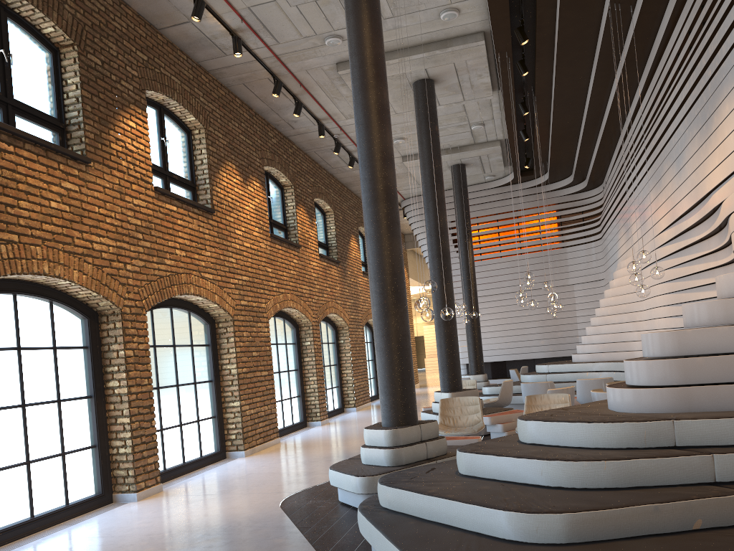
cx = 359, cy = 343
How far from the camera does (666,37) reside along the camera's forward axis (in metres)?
8.25

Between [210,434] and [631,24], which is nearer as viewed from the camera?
[631,24]

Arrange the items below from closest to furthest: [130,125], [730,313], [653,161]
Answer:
1. [730,313]
2. [130,125]
3. [653,161]

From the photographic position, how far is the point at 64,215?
657 cm

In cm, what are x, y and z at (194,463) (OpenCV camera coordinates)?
(-240, 173, 918)

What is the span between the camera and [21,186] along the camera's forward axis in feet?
19.8

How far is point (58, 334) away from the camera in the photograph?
6851mm

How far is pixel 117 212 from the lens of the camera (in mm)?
7441

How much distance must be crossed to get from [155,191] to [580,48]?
21.8 ft

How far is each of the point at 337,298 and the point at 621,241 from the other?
6631mm

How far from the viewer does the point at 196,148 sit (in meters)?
9.80

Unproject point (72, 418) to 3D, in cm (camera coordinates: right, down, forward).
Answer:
(-315, 82, 694)

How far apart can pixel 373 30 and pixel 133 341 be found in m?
4.37

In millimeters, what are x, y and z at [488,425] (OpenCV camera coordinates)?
(1953, 1229, 9578)

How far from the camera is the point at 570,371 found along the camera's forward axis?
12.7 m

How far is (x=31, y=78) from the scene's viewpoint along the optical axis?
668 centimetres

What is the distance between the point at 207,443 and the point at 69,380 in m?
3.09

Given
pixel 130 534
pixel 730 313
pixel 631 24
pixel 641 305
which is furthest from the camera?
pixel 641 305

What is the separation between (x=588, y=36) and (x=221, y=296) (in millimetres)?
6640

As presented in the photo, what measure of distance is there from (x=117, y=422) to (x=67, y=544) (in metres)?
1.92

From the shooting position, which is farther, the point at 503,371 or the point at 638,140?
the point at 503,371

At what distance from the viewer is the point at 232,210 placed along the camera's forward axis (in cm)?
1046

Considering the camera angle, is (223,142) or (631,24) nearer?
(631,24)
